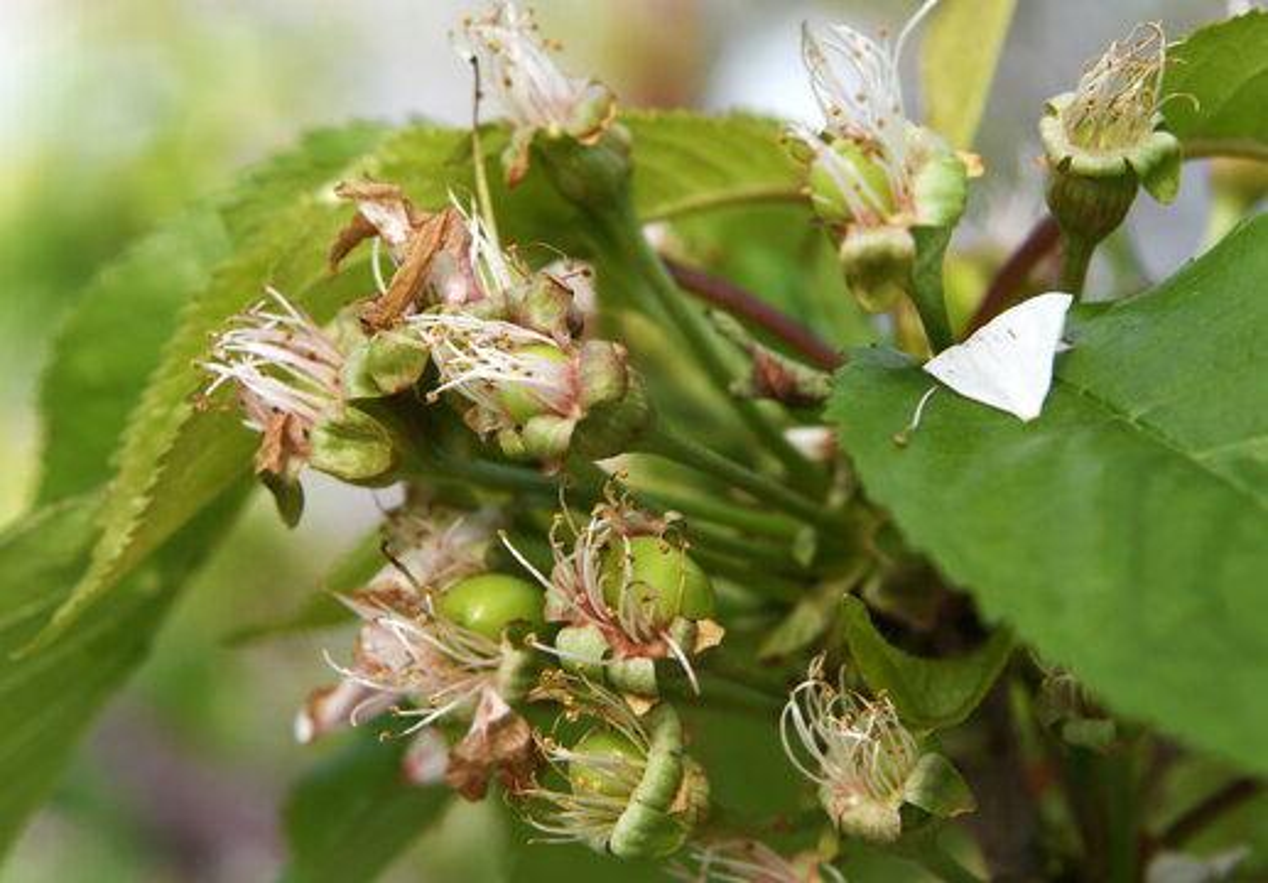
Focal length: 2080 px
If you measured from the camera, would the cherry branch at pixel <756, 312> or the dried brown petal at pixel <415, 268> be closer? Answer in a sentence.
Between the cherry branch at pixel <756, 312> and the dried brown petal at pixel <415, 268>, the one more in the foreground is the dried brown petal.

If you measured from the camera, would the white moth-like petal at pixel <1009, 356> or point <60, 381> be closer? Answer in a sentence.
Between the white moth-like petal at pixel <1009, 356> and point <60, 381>, the one more in the foreground is the white moth-like petal at pixel <1009, 356>.

distance from camera to point <808, 631> (m)? Answer in a sentence.
The estimated depth of point <808, 631> from the camera is 0.127m.

distance from the drooping leaf at pixel <297, 268> to the cherry branch at pixel <756, 312> (m)? Answer in a sentence.
Measured point to point, the drooping leaf at pixel <297, 268> and the cherry branch at pixel <756, 312> are 0.035m apart.

Need depth of the drooping leaf at pixel <297, 268> from the camera. In m, please. Answer in a sentence.
The drooping leaf at pixel <297, 268> is at a depth of 0.124m.

what depth is point <1122, 180> at
In m, please. Answer in a sentence.
Seen from the camera, point <1122, 180> lies at a depth of 0.117m.

